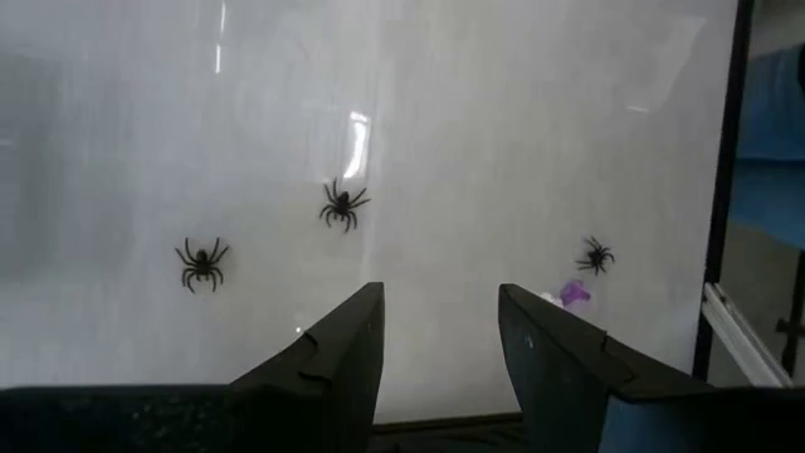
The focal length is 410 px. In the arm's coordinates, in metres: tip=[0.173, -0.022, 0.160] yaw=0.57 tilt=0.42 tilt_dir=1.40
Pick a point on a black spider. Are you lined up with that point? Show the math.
Black spider: pixel (342, 205)
Spot straight below the gripper: (350, 249)
Offset right in the picture ≈ -0.006 m
Offset up in the picture ≈ 0.028 m
Picture right, in the arm's axes = (cos(yaw), sin(yaw)) = (cos(0.57), sin(0.57)) = (0.842, 0.540)
Picture up, in the arm's axes = (-sin(yaw), cos(yaw)) = (-0.540, 0.842)
Move = offset right × picture right + offset up × picture up = -0.006 × (0.842, 0.540) + 0.028 × (-0.540, 0.842) = (-0.020, 0.020) m
New position = tip + move = (0.173, -0.022) + (-0.020, 0.020) = (0.153, -0.002) m
Length of the move = √((-0.020)² + 0.020²) = 0.028 m
Lined up (within 0.02 m)? 0.028 ≥ 0.02, so no
